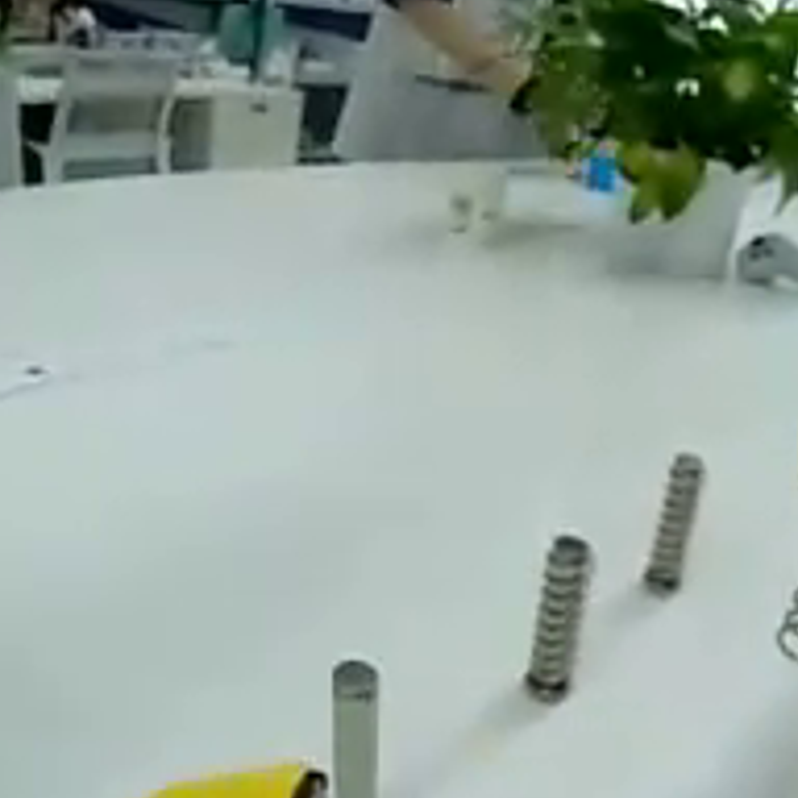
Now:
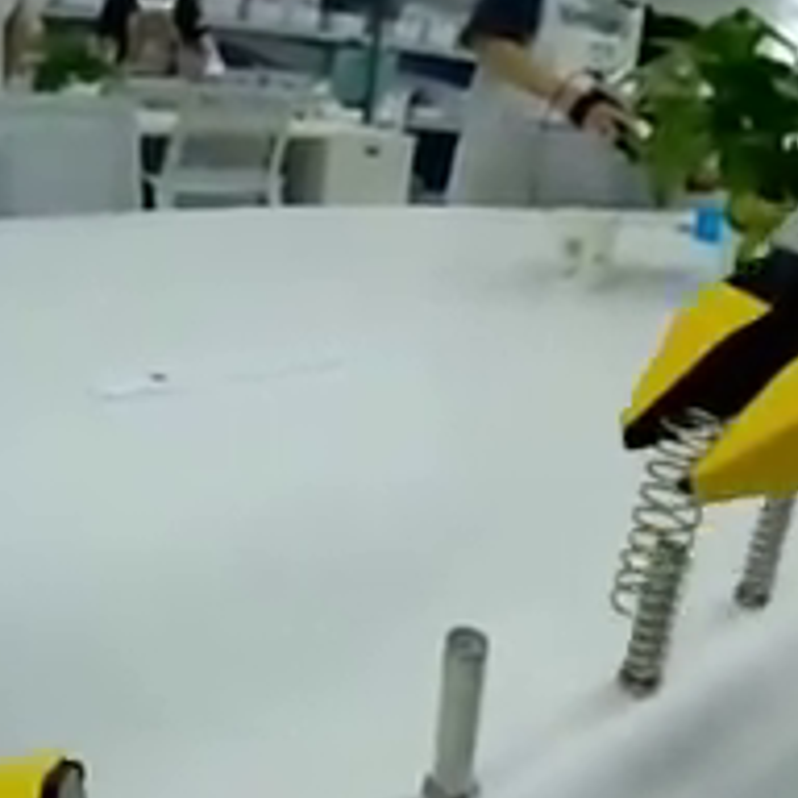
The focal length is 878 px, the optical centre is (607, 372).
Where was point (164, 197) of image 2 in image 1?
[52, 168]
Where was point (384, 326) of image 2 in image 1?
[268, 298]
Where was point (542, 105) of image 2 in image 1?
[447, 63]
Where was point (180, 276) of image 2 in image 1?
[61, 255]
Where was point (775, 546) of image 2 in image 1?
[684, 525]
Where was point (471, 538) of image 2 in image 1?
[362, 532]
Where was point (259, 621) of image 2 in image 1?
[144, 642]
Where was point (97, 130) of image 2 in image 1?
out of view
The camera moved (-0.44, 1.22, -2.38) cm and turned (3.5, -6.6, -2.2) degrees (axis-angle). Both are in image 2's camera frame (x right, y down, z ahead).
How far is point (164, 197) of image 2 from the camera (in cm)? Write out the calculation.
In image 1: (52, 168)
Lens distortion: too large to triangulate
Depth ~ 276.9 cm
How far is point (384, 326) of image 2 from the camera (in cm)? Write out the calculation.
In image 1: (268, 298)
Lens distortion: too large to triangulate
Depth ~ 69.2 cm
